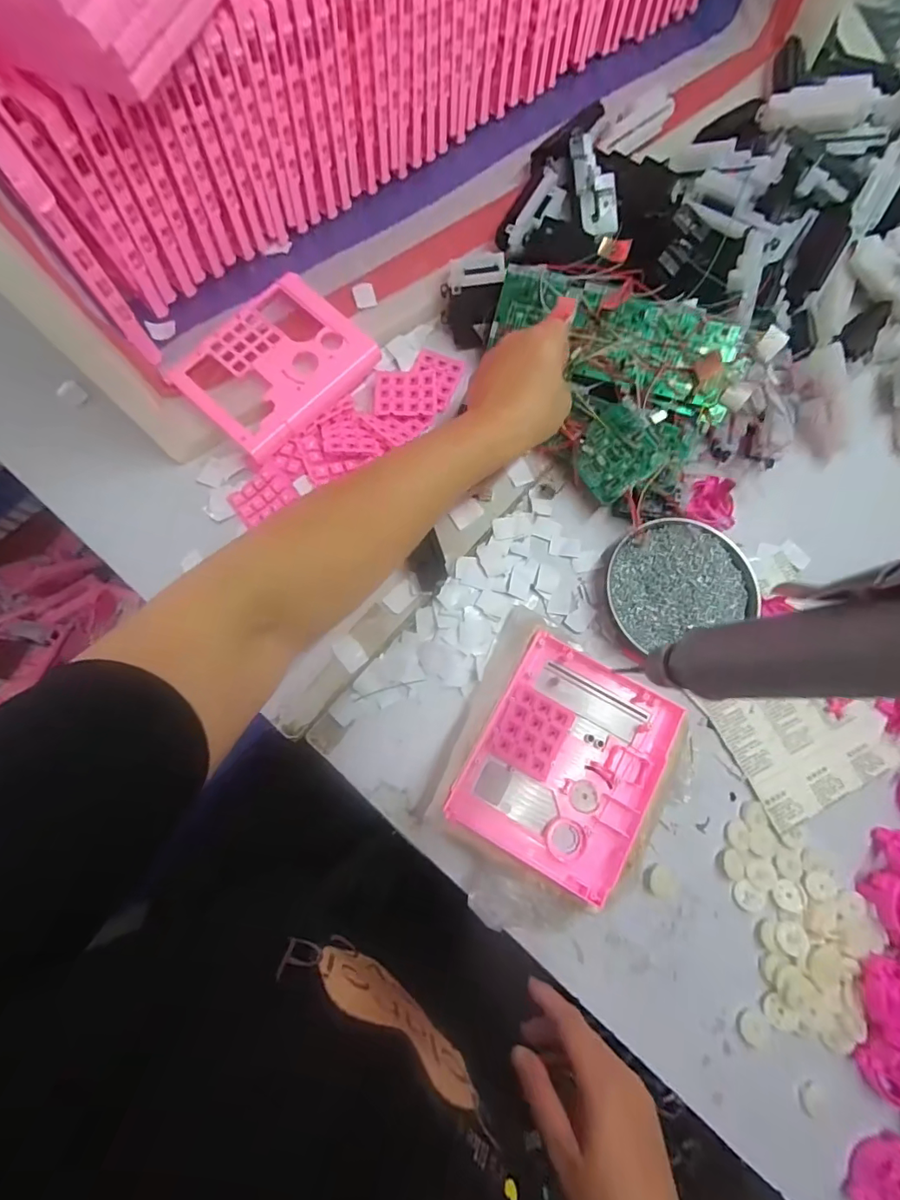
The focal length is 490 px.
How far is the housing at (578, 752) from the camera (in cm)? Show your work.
Opposite edges: (623, 675), (520, 864)
Actual size ≈ 17.0 cm
Size in pixels = √((623 - 520)² + (864 - 675)²) = 215 px
Depth = focal length · actual size / size in pixels = 490 · 17.0 / 215 = 38.7 cm
